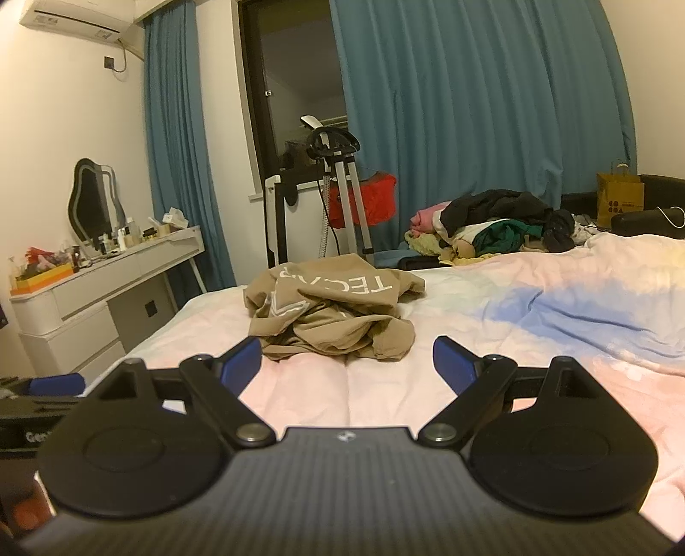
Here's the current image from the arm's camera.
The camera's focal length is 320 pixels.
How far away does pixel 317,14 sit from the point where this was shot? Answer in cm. 156.6 cm
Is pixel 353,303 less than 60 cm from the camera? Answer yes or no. yes
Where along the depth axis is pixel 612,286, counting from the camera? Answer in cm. 44.3 cm
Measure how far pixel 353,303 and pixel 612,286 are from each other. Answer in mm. 492 mm
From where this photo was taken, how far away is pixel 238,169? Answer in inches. 72.5 in
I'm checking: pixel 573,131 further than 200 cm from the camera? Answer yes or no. no
